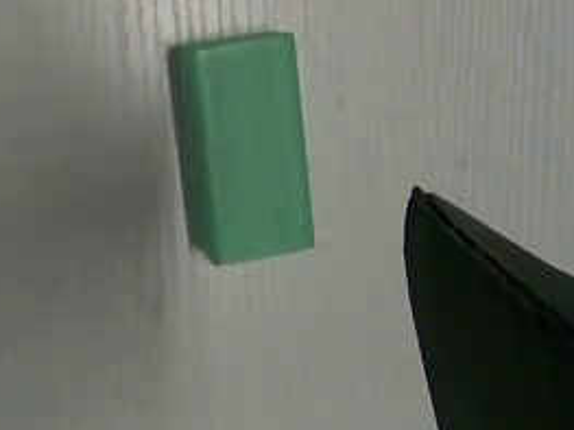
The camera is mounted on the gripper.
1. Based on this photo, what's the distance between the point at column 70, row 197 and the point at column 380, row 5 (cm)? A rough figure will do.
About 10 centimeters apart.
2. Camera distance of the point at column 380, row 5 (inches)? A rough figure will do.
Close to 10 inches.
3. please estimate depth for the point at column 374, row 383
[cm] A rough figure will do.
It's about 27 centimeters away.
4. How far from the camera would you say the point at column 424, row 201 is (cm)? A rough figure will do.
It's roughly 14 centimeters from the lens.
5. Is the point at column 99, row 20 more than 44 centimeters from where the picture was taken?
no
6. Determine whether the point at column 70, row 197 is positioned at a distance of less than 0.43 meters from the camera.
yes
